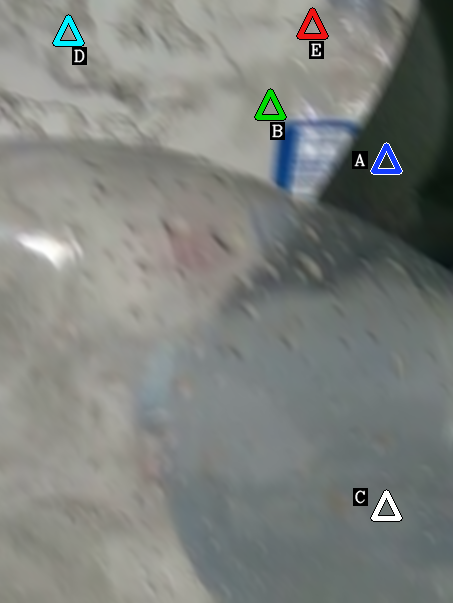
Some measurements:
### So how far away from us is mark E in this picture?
0.51 m

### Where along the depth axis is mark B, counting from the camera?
0.52 m

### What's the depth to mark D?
0.59 m

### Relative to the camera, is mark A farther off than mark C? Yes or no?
yes

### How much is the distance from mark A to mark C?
0.04 m

